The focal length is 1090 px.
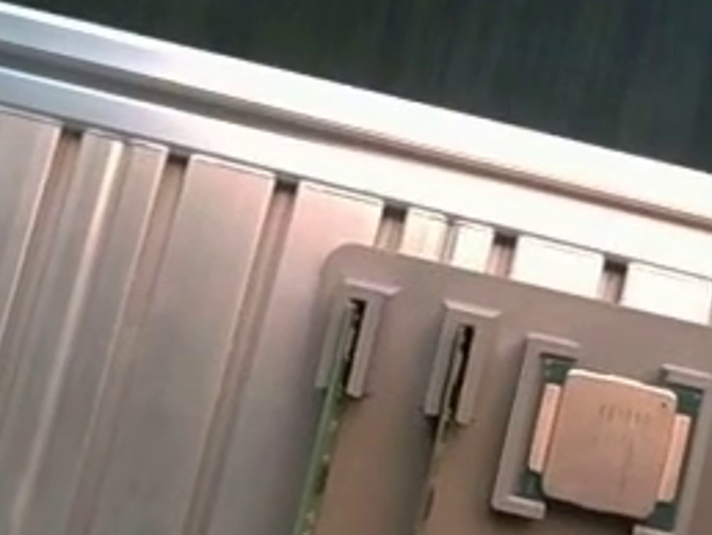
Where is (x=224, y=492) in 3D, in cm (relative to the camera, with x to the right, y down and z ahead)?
(-4.4, 7.7, 38.1)

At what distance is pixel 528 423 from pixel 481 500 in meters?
0.032

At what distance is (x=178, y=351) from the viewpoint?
0.388 meters

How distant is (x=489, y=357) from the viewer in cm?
37.0

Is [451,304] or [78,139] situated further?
[78,139]

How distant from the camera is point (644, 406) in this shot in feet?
1.154

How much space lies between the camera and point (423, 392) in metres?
0.372

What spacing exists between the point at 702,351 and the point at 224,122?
18.6cm

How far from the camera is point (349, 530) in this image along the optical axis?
371 millimetres

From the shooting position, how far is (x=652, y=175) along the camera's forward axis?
0.379 m

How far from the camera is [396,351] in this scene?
375mm

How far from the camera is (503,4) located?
4.078ft

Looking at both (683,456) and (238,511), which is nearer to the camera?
(683,456)

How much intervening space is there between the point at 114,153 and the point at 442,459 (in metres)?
0.159

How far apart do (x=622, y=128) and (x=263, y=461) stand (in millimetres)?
936

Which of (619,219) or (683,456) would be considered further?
(619,219)

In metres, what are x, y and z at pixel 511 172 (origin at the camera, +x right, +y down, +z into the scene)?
(0.056, -0.034, 0.384)

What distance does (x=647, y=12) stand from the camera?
1.232 metres

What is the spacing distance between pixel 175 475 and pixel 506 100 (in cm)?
92.1

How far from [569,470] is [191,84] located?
0.620 feet

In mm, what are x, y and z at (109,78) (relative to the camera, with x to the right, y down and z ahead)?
(-88, -68, 398)
